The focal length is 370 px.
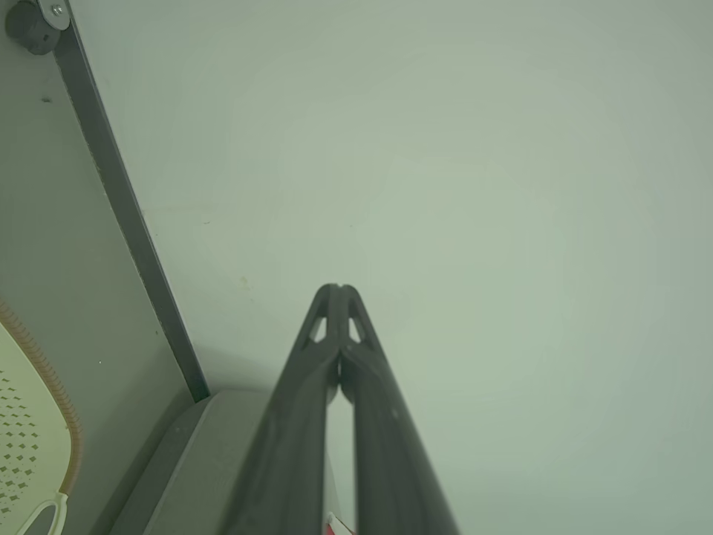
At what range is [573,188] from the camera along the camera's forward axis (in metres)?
0.542

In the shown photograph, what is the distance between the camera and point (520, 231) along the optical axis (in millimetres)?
583

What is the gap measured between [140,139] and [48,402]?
401 millimetres

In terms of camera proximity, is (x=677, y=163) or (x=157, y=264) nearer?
(x=677, y=163)

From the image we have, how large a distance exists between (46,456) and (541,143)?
0.726 meters

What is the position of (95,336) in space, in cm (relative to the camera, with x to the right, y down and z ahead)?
(-43.3, 11.7, 56.5)

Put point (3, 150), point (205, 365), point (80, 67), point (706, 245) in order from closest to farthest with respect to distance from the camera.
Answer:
point (3, 150) < point (80, 67) < point (706, 245) < point (205, 365)

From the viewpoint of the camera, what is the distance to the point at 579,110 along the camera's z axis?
489 mm

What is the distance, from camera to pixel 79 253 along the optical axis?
21.04 inches

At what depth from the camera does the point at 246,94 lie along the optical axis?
1.655ft

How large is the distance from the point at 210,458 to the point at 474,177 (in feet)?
2.103

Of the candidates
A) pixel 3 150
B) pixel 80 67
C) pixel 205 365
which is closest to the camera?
pixel 3 150

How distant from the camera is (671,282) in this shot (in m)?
0.599

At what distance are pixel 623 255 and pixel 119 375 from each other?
0.873 m

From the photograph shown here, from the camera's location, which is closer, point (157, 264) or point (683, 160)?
point (683, 160)

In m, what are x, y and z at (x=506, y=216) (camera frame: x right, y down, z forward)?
(0.233, -0.079, 0.574)

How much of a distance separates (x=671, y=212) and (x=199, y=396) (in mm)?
967

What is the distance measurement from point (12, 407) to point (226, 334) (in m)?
0.406

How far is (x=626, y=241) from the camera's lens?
575 mm

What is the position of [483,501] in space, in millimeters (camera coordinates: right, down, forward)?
(331, 614, 968)

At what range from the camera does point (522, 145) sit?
51.8cm

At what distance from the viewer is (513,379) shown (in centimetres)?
74.1

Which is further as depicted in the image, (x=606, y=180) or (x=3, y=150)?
(x=606, y=180)
